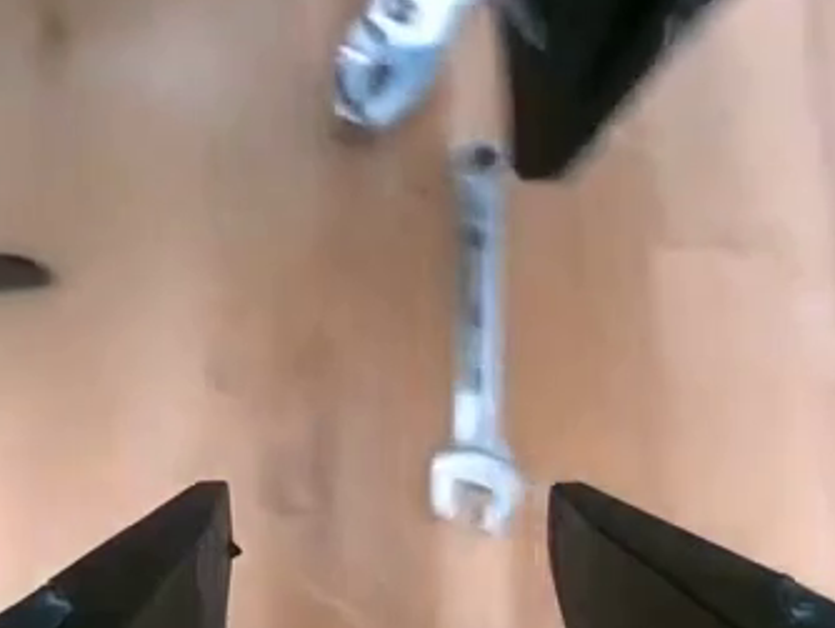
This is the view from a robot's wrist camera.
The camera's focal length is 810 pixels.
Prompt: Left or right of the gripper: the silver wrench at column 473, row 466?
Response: That's right.

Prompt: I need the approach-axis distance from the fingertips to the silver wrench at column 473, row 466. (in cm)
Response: About 7.1 cm, forward only.

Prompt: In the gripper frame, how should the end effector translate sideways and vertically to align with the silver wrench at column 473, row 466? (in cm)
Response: Shift 2.4 cm right and 2.6 cm down.

